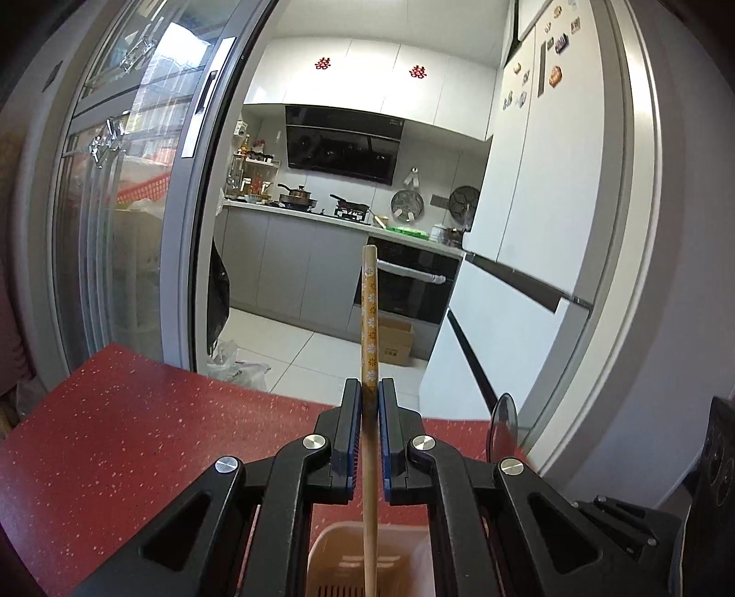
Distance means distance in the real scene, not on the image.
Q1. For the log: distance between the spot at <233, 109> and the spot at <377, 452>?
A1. 0.479m

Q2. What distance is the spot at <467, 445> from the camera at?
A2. 0.394m

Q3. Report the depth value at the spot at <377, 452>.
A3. 0.112m

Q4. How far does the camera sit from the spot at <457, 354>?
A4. 1.002m

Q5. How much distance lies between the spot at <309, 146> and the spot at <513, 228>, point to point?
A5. 1.918m

